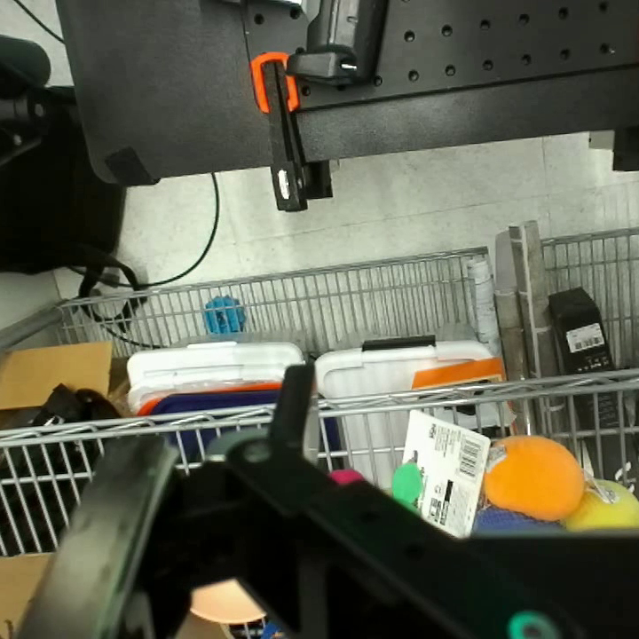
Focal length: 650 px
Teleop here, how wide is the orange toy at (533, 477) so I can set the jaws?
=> approx. 0.079m
